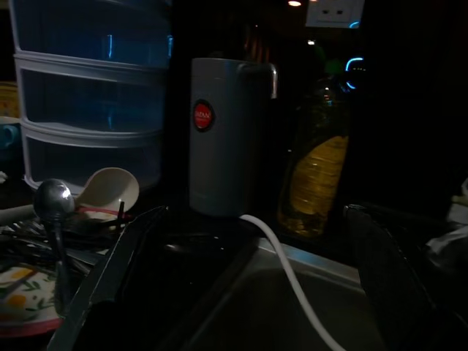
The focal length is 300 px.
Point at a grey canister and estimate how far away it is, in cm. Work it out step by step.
Pixel: (232, 91)
Edge pixels: (230, 215), (234, 60)
Span in pixels = sqrt((234 - 230)**2 + (215 - 60)**2) = 155 px
Real span ~ 23.6 cm
Distance = focal length * real span / span in pixels = 300 * 23.6 / 155 = 45.7 cm
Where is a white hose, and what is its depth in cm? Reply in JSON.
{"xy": [309, 316], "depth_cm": 39.6}
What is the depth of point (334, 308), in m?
0.418
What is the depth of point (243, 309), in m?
0.390
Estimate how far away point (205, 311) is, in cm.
32.1
